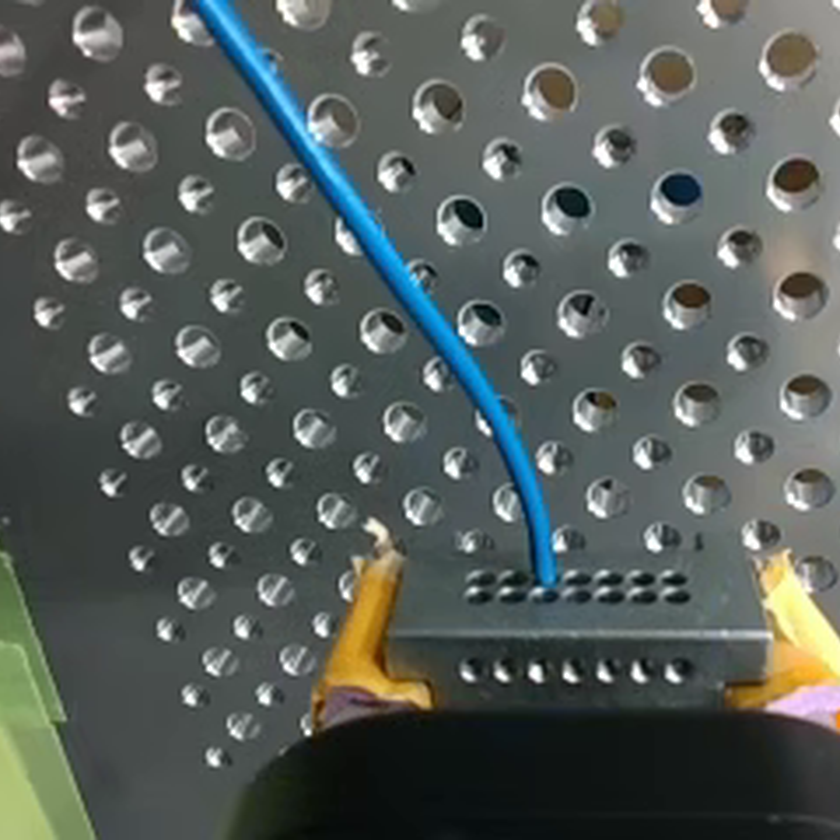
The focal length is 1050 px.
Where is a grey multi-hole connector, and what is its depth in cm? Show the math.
Pixel: (638, 638)
Endpoints: (390, 630), (768, 630)
Size in pixels = 768 - 390 = 378 px
Real size ~ 4.0 cm
Depth = focal length * real size / size in pixels = 1050 * 4.0 / 378 = 11.1 cm
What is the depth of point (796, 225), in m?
0.185
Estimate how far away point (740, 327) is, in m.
0.195
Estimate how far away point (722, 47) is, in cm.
17.4
